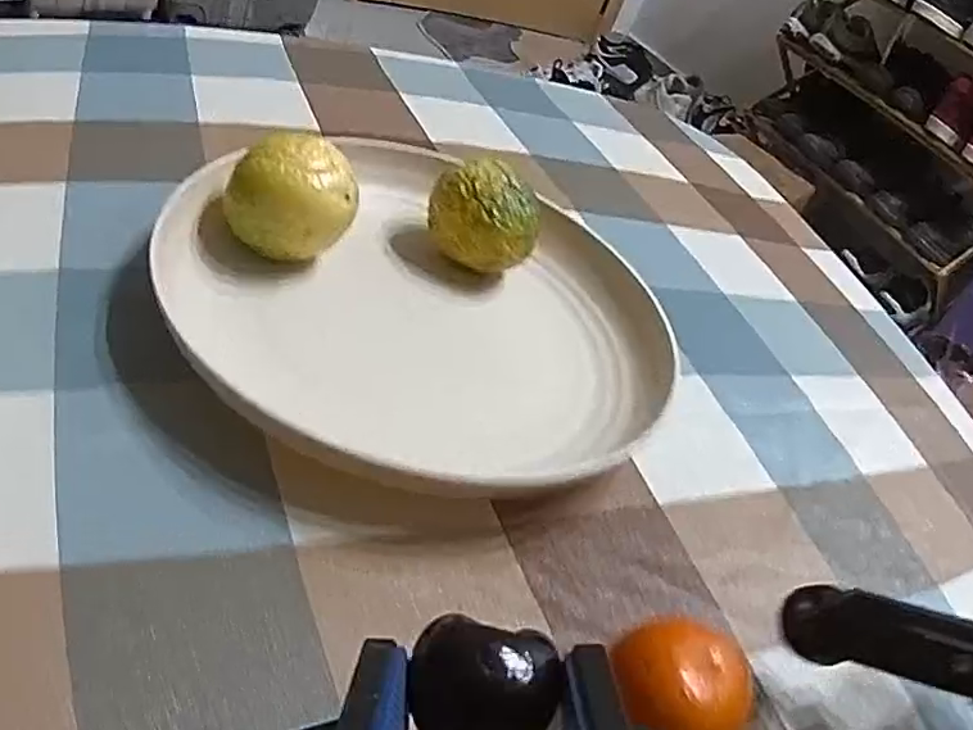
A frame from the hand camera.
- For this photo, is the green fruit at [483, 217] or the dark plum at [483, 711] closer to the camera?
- the dark plum
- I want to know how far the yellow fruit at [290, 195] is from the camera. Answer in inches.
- 11.6 in
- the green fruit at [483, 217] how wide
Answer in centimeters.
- 5.2 cm
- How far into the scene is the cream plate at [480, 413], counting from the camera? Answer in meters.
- 0.309 m
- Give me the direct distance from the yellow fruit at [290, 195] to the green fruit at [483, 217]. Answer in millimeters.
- 91 mm
